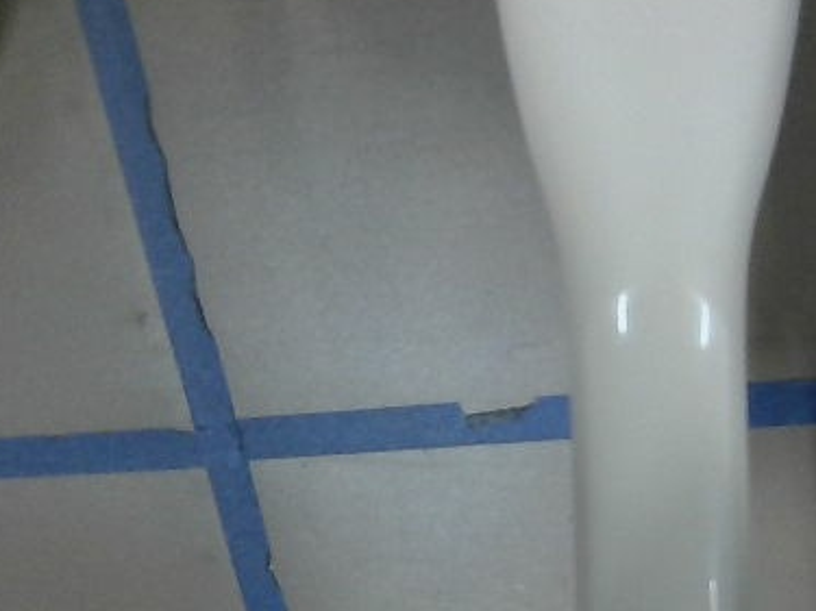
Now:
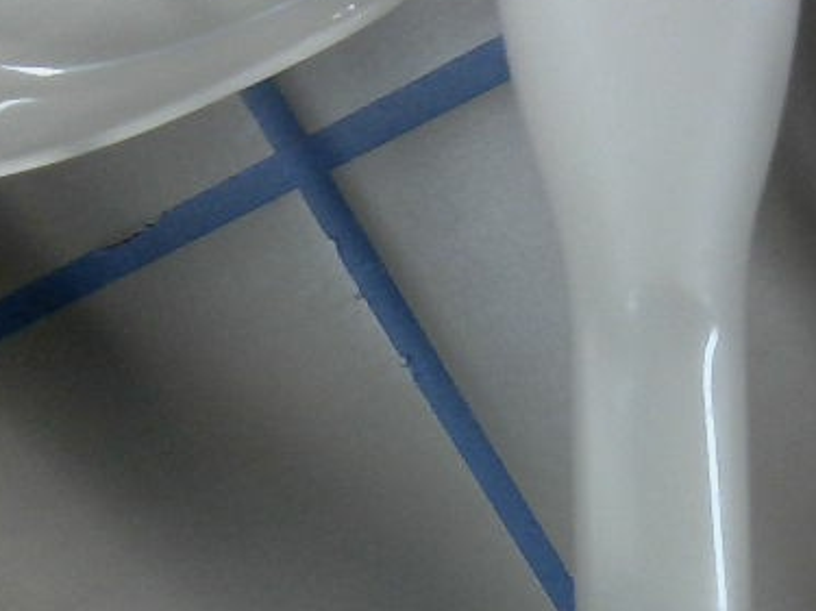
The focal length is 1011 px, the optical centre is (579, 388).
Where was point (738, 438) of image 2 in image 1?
moved
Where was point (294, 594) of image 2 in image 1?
out of view
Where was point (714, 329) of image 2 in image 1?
moved
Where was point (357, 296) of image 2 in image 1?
out of view
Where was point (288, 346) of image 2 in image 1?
out of view
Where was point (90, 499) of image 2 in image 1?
out of view
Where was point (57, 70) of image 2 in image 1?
out of view
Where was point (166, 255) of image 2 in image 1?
out of view
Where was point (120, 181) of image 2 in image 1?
out of view
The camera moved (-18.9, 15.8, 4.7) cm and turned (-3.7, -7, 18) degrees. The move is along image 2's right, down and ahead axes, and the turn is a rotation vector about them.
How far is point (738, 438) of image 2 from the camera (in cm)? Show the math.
In image 1: it moved, so can't triangulate
Depth: about 12.8 cm
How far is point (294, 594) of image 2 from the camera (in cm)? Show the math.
In image 1: out of view, so can't triangulate
Depth: about 31.7 cm
